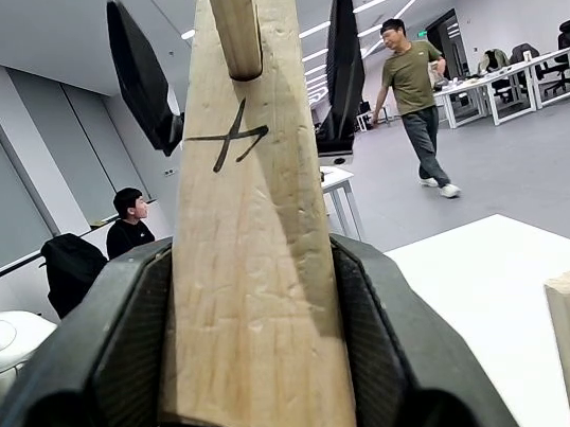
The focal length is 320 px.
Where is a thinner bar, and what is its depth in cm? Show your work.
Pixel: (230, 9)
Edge pixels: (215, 20), (255, 12)
Span in the image = √((255 − 215)² + (20 − 12)²) = 41 px
Actual span ≈ 1.1 cm
Distance = focal length × actual span ÷ span in the image = 320 × 1.1 ÷ 41 = 8.6 cm
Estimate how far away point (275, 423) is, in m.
0.066
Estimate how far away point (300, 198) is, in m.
0.085
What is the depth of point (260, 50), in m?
0.101
